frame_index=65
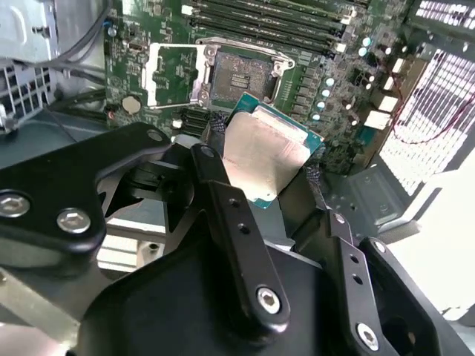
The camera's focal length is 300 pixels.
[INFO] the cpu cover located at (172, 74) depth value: 12.3 in.
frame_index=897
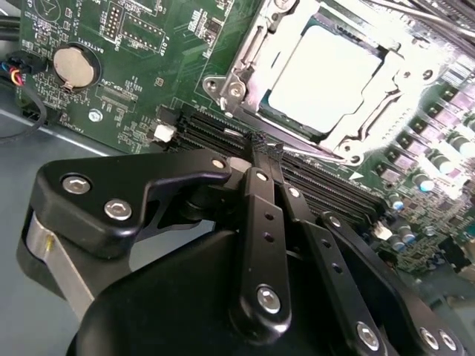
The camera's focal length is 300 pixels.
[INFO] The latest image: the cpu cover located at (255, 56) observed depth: 5.5 in.
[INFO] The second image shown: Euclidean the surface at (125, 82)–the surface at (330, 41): 4.2 in.
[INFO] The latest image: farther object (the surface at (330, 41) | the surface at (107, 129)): The surface at (107, 129).
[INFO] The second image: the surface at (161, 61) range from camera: 5.9 in.
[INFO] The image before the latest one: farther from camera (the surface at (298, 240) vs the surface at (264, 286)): The surface at (298, 240).
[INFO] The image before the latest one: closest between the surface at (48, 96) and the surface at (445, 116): The surface at (445, 116).
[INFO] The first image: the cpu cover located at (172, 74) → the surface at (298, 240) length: 9.8 in.
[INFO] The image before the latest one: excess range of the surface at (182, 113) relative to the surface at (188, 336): 10.7 in.
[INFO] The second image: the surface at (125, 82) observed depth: 6.2 in.
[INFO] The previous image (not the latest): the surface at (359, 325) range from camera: 2.7 in.
